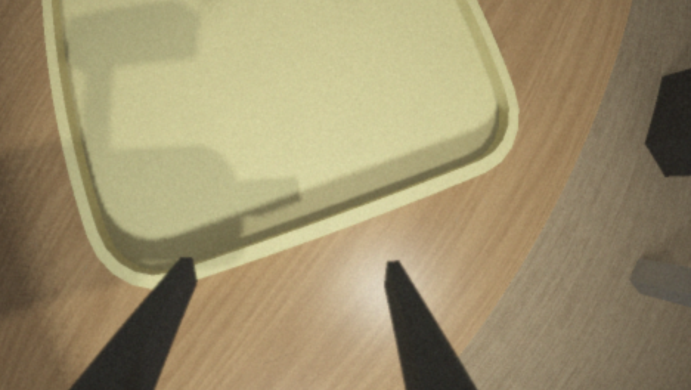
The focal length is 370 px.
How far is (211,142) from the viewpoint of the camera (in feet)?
0.60

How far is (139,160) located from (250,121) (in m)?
0.07

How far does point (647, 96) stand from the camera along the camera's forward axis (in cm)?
142.7

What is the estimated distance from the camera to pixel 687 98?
1218mm

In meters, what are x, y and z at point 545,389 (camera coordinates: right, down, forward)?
(0.912, 0.869, 1.326)

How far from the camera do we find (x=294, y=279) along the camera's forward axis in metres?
0.20

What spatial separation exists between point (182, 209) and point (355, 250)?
9.6 cm

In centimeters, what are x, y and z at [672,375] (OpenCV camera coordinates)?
(223.6, 122.5, 157.2)

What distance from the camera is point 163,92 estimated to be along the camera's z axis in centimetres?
17.7

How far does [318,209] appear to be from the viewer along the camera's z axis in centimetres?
19.3

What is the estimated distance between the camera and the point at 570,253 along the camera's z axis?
51.98 inches

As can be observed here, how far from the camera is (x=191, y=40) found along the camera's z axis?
0.587 feet

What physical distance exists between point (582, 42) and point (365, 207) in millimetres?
222

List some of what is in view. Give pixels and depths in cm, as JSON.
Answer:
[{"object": "tray", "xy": [263, 81], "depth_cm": 18.7}]

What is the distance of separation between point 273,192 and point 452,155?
0.10 m
